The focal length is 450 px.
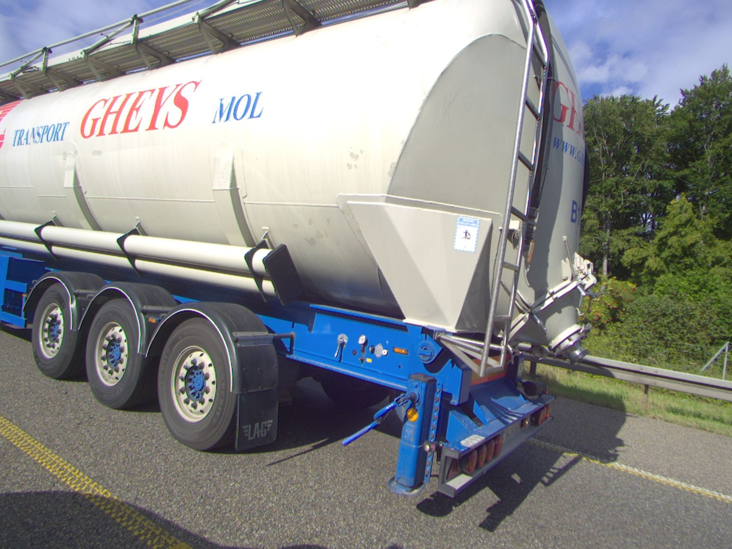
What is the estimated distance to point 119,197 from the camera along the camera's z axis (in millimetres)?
4780

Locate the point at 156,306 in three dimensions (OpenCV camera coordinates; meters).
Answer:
(-1.88, 0.28, 4.21)

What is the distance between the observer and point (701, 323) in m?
14.5

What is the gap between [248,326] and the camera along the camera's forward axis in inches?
137

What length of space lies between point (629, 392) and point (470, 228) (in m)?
8.58

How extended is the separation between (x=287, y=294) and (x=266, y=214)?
633 mm

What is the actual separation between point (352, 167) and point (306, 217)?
0.59m

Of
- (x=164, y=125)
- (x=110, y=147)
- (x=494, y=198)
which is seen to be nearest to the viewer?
(x=494, y=198)

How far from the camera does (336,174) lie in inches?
120

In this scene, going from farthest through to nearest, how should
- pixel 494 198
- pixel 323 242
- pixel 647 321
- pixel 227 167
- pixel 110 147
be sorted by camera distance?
pixel 647 321 → pixel 110 147 → pixel 227 167 → pixel 323 242 → pixel 494 198

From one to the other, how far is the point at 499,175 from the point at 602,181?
95cm

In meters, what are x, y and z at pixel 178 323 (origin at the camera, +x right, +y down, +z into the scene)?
(-1.56, 0.40, 3.88)

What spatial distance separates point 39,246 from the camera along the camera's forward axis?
6.08 m

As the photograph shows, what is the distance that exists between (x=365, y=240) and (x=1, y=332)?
7291 mm

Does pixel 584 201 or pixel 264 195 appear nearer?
pixel 584 201

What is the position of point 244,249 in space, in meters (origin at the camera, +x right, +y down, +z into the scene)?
(-1.06, -0.21, 4.08)

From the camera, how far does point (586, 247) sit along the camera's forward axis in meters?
2.96

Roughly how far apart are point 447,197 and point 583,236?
40.2 inches

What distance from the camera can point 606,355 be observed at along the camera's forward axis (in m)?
3.06

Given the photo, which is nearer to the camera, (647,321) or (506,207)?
(506,207)

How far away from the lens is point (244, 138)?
11.6 feet

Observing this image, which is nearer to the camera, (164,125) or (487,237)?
(487,237)

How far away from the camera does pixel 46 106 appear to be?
588 cm
